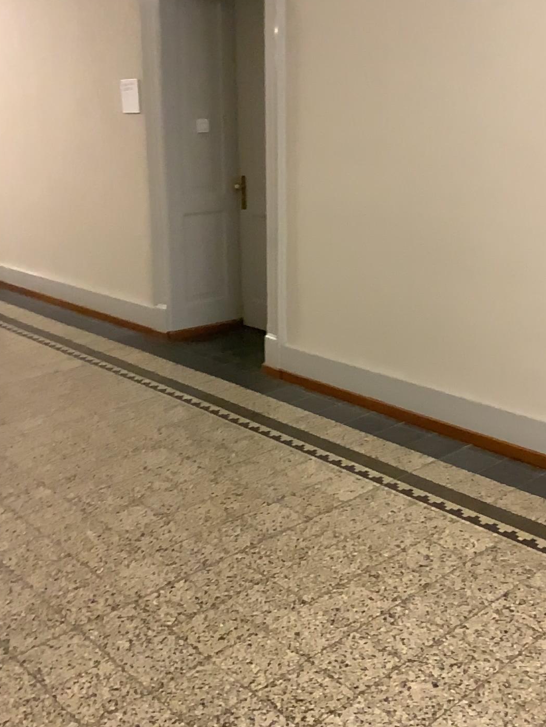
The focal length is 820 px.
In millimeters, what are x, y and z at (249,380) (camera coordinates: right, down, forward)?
(-136, 97, 4790)

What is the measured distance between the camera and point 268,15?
4383 millimetres

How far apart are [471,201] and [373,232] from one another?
62 cm

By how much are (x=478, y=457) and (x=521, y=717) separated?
167cm

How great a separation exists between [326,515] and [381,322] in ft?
4.39

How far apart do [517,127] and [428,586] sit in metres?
1.95

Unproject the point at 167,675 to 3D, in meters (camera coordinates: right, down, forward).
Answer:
(-0.29, 0.87, 2.35)

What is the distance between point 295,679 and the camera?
232cm

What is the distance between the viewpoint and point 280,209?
15.1 ft

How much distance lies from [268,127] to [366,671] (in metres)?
3.12

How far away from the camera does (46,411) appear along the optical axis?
438 centimetres

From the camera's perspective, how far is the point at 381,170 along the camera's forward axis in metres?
4.05

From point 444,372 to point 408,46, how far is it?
1565mm

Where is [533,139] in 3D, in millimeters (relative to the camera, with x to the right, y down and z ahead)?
(1097, -944, 3396)

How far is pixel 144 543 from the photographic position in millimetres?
3060

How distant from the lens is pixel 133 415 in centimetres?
432

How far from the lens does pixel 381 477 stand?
3.58 meters

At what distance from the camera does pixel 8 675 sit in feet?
7.75
